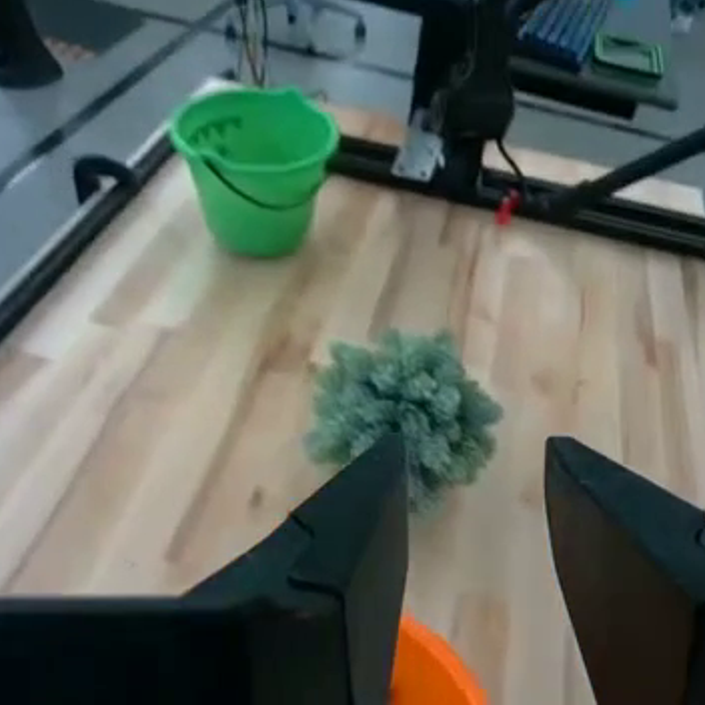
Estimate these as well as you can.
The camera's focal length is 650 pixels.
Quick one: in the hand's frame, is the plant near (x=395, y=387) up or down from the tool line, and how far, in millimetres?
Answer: Move the gripper 127 mm down.
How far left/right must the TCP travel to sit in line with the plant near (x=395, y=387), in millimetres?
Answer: It's 29 mm to the left.
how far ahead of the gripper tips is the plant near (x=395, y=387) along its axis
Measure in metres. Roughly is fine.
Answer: 0.33 m ahead.
